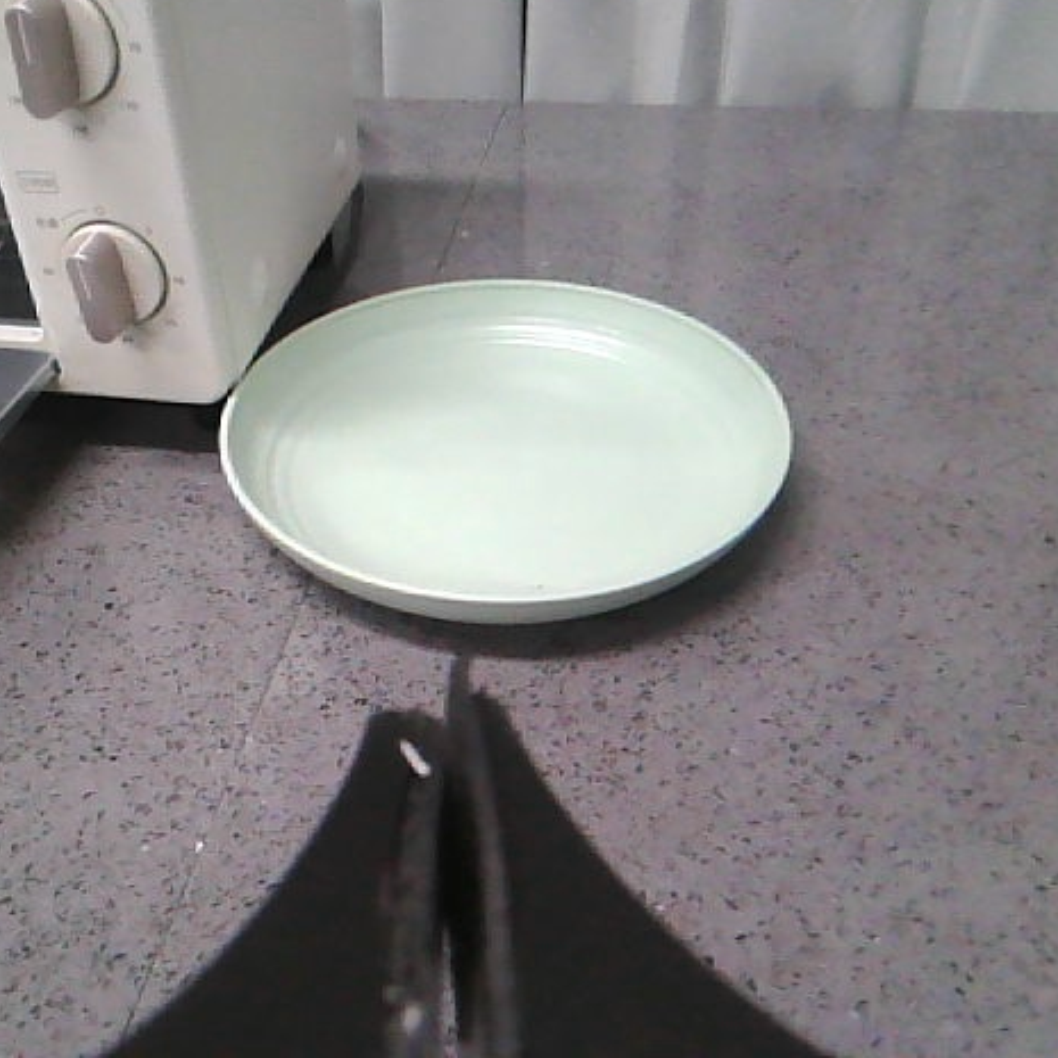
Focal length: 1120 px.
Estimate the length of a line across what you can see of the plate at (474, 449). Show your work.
Physical size ≈ 18.7 cm
Opposite edges: (221, 451), (788, 451)
Apparent size = 788 − 221 = 567 px
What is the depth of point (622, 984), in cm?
6.7
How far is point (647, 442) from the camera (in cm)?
41.1
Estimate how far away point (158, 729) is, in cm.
31.8
